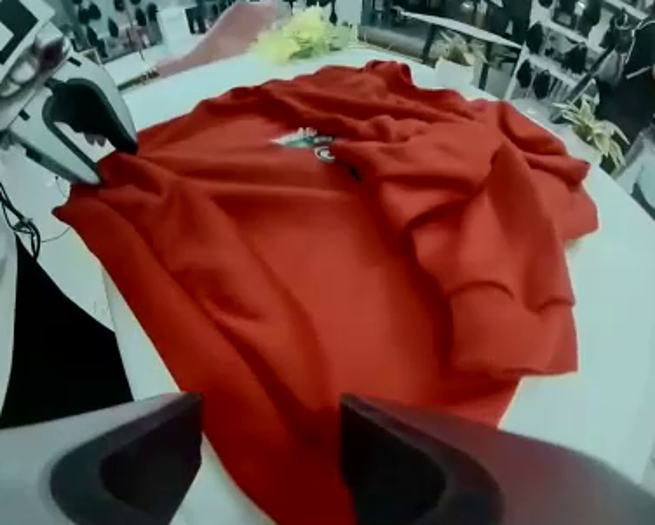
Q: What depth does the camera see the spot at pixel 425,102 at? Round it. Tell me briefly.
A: In this image, the depth of the spot at pixel 425,102 is roughly 30 centimeters.
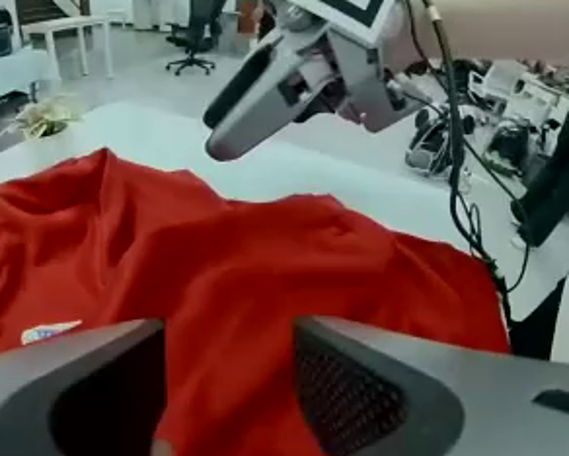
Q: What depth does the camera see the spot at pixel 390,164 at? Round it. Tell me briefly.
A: In this image, the depth of the spot at pixel 390,164 is roughly 225 centimeters.
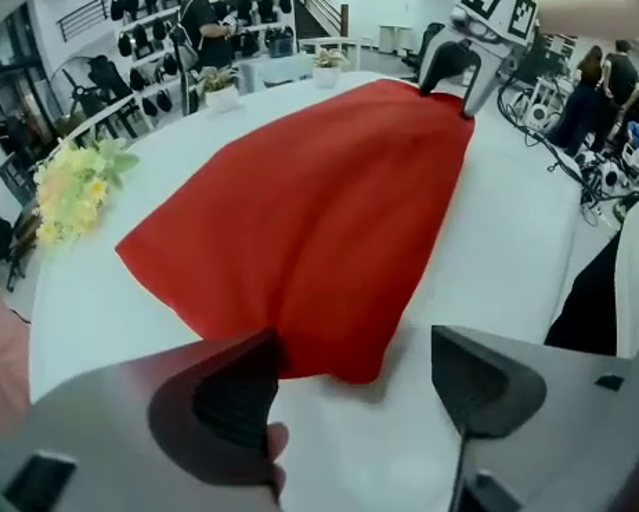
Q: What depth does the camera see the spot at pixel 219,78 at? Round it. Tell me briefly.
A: In this image, the depth of the spot at pixel 219,78 is roughly 28 centimeters.
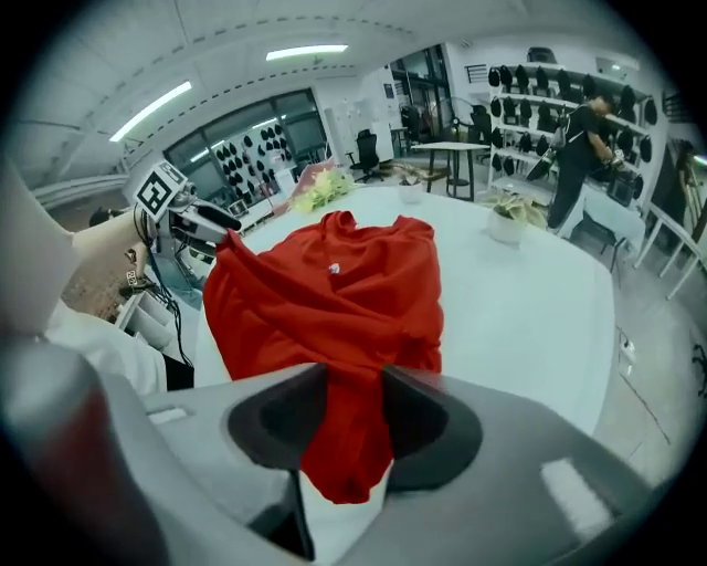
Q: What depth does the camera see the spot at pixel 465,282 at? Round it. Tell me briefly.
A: In this image, the depth of the spot at pixel 465,282 is roughly 18 centimeters.
